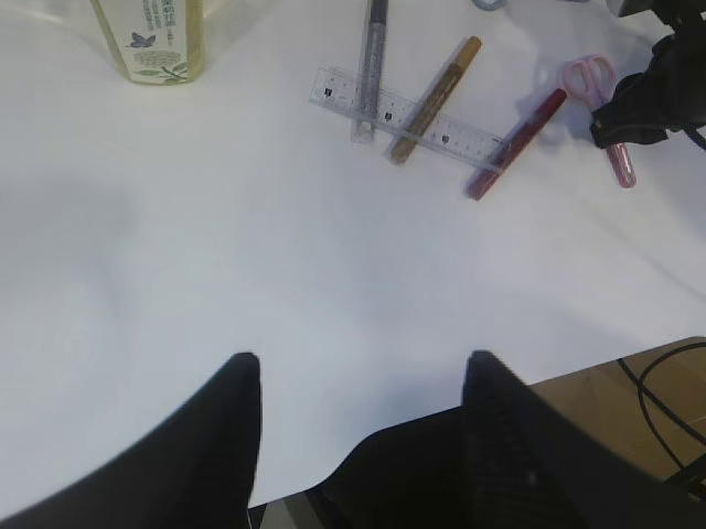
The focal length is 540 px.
In camera coordinates, the spot at x=121, y=206 has a depth of 0.380 metres.
The depth of the spot at x=397, y=207 is 0.431 metres.
The estimated depth of the spot at x=89, y=40 from the camera is 0.386 metres.
Looking at the spot at x=478, y=89 and the spot at x=265, y=294, what sits nearer the lens is the spot at x=265, y=294.
